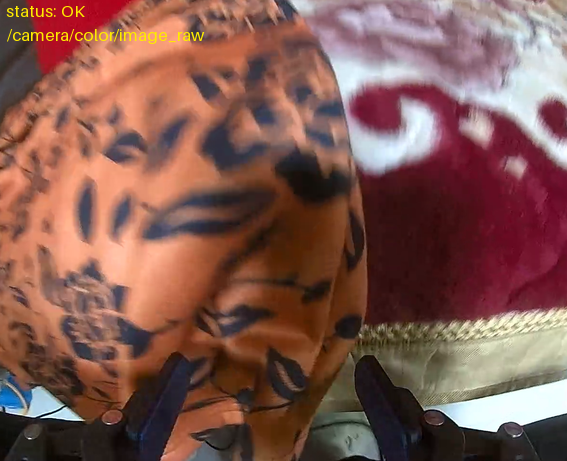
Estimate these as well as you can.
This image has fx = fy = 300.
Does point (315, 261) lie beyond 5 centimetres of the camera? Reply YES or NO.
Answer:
YES
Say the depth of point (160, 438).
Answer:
6.6 centimetres
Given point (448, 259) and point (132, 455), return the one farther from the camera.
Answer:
Point (448, 259)
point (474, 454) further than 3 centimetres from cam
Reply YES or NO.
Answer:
YES
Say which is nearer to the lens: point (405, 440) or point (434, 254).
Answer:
Point (405, 440)
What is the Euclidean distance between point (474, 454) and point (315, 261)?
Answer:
8.1 centimetres
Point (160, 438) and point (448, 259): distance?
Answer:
13.4 centimetres
